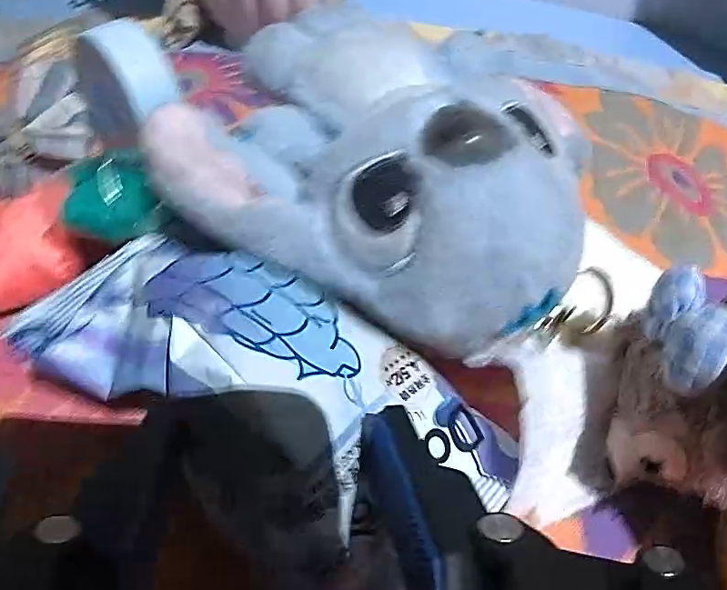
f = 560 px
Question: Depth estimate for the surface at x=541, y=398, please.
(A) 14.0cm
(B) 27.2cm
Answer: (A) 14.0cm

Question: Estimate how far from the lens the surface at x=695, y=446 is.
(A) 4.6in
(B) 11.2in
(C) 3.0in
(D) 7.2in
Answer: (A) 4.6in

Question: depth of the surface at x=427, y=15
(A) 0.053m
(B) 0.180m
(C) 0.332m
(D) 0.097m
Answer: (C) 0.332m

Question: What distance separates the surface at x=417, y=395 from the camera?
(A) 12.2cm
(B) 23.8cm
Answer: (A) 12.2cm

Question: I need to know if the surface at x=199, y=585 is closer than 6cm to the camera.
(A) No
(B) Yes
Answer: (A) No

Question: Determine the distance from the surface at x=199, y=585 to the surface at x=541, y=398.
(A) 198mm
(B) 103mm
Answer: (B) 103mm

